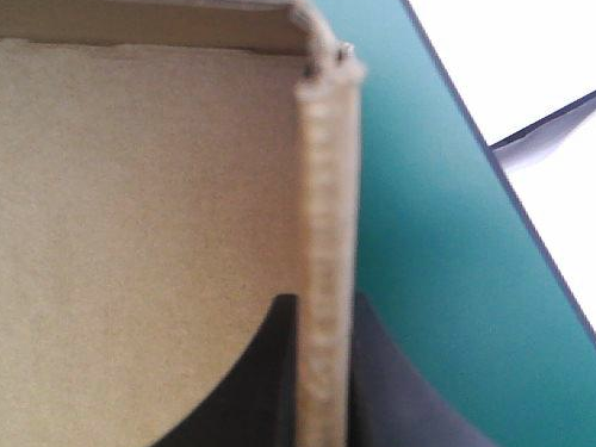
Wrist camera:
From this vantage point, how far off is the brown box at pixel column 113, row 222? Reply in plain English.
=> The picture puts the brown box at pixel column 113, row 222 at a depth of 6.7 in.
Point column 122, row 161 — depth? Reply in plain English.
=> Measured from the camera, point column 122, row 161 is 6.5 in away.
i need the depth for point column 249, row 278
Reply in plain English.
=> In this image, the depth of point column 249, row 278 is roughly 6.9 in.
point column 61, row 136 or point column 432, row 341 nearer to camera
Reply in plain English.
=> Of point column 61, row 136 and point column 432, row 341, nearest the camera position is point column 61, row 136.
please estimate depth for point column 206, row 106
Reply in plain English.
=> The camera's distance to point column 206, row 106 comes out to 6.4 in.
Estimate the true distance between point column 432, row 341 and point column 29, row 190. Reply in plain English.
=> Taking depth into account, point column 432, row 341 and point column 29, row 190 are 5.1 in apart.
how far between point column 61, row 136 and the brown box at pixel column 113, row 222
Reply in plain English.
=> In the real scene, point column 61, row 136 and the brown box at pixel column 113, row 222 are separated by 1.1 in, point to point.
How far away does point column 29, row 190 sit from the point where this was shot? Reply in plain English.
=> The depth of point column 29, row 190 is 6.6 in.
